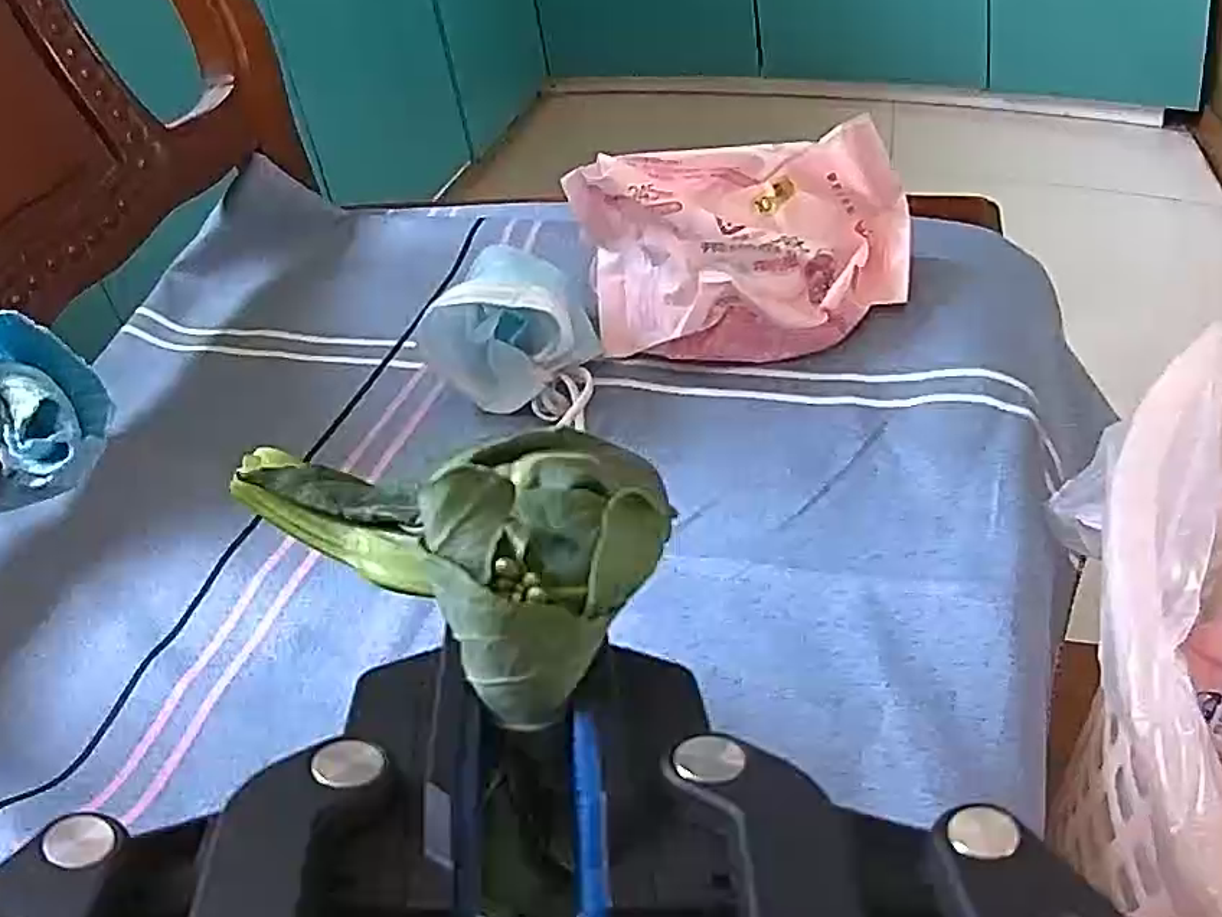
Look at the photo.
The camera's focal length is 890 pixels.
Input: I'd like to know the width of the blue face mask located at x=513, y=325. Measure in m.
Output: 0.059 m
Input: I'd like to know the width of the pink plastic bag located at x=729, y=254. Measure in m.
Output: 0.084 m
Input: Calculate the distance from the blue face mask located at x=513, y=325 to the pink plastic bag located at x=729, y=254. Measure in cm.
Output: Just about 8.5 cm.
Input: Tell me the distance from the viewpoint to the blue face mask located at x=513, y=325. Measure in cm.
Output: 33.1 cm.
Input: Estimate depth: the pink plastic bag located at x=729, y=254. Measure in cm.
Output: Close to 32.4 cm.
